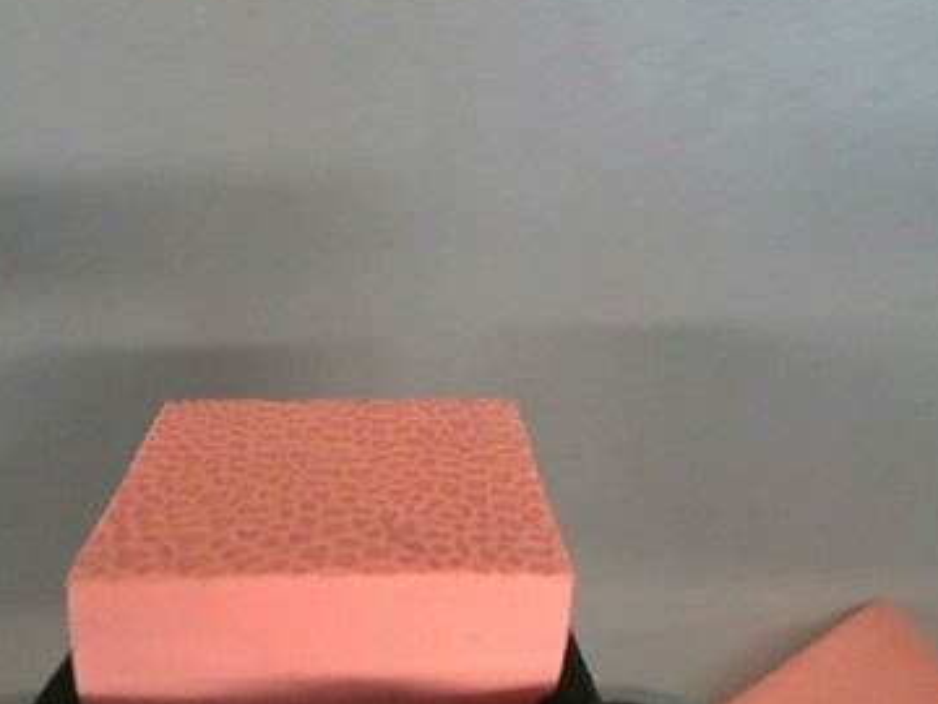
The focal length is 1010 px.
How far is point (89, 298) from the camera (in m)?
0.280
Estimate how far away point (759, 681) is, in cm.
29.5
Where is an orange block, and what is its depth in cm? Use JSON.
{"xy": [321, 590], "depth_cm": 11.8}
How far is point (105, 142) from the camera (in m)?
0.275
